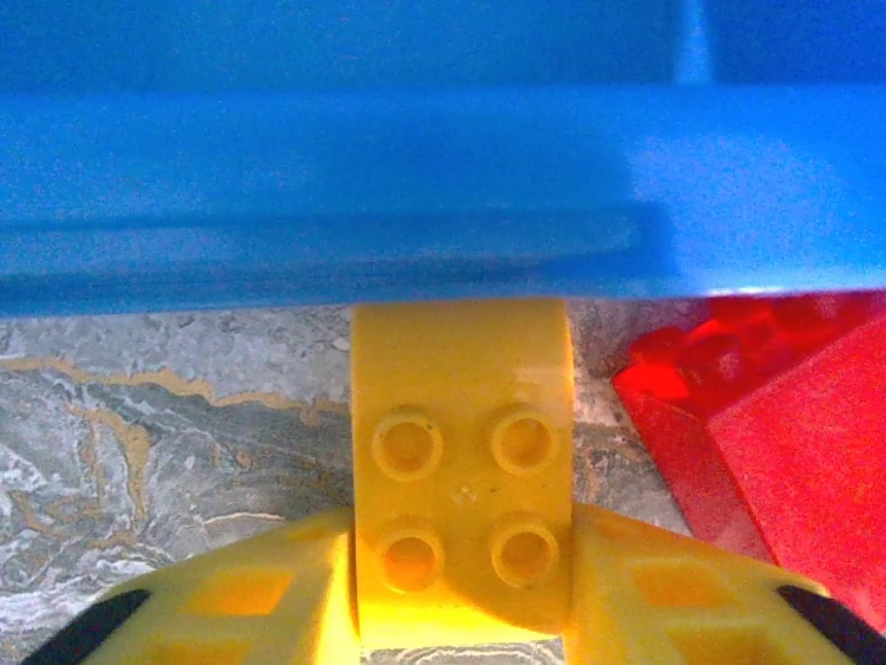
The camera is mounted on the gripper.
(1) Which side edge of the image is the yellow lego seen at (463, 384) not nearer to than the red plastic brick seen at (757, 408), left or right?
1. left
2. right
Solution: 2.
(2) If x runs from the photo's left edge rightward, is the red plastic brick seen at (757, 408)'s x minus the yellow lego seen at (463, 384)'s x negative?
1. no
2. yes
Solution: 1.
